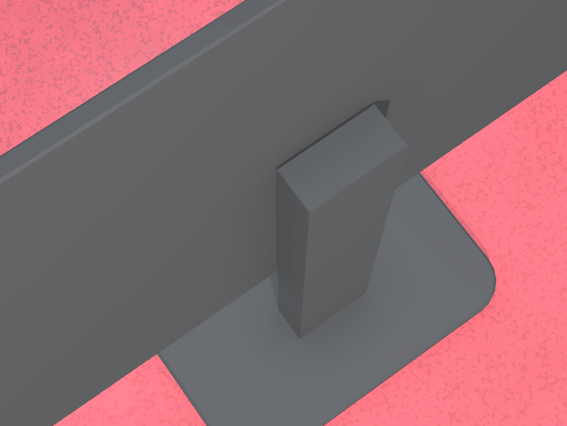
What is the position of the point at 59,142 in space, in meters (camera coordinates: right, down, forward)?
(-0.071, -0.022, 0.370)

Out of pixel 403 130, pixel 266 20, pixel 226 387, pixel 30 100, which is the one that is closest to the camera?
pixel 266 20

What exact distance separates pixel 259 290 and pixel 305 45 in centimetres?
37.7

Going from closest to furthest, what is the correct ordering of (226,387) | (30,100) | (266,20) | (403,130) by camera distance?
1. (266,20)
2. (403,130)
3. (226,387)
4. (30,100)

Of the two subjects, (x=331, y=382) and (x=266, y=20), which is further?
(x=331, y=382)

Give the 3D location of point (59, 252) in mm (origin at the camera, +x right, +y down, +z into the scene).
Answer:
(-86, 15, 448)

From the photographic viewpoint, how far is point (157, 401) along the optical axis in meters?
0.775

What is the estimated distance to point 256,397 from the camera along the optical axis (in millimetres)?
766

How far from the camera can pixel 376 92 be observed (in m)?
0.531

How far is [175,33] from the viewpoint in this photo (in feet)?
2.818

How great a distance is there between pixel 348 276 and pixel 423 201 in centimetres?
12.9

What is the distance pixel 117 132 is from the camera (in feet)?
1.279

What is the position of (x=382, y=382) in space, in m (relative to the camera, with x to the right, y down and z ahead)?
(0.065, 0.112, 0.776)

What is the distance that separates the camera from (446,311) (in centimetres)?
78.4

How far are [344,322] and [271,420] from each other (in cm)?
8.1

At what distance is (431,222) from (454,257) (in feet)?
0.096

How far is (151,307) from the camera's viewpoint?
1.942ft

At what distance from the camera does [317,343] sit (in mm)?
777

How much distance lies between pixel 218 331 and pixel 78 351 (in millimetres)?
213

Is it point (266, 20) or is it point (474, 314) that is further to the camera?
point (474, 314)

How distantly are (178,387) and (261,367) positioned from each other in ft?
0.188

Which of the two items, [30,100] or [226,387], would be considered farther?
[30,100]

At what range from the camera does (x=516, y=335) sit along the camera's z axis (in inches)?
31.08
